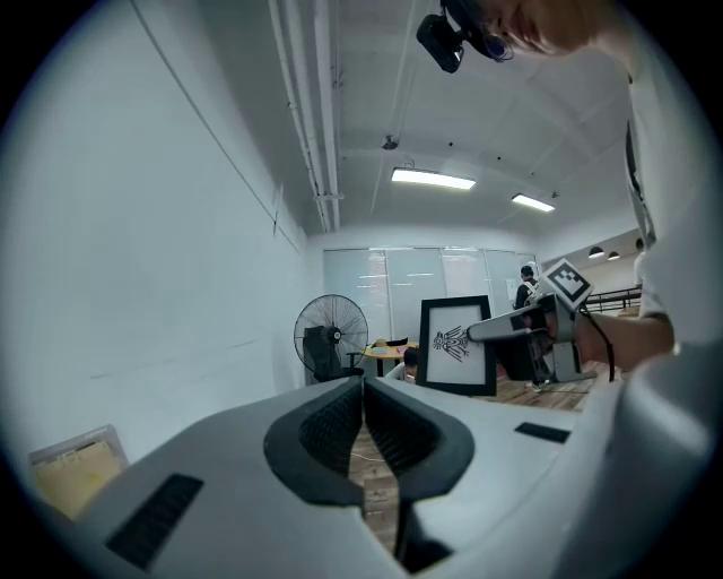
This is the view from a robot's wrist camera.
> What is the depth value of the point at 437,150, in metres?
2.224 metres.
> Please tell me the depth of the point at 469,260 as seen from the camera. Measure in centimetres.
315.8 centimetres.
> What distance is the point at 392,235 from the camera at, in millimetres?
3094 millimetres.
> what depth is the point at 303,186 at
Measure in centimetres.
263.5 centimetres.
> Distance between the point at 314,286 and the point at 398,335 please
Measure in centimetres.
165.4 centimetres.
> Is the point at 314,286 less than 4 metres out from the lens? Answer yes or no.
Yes.
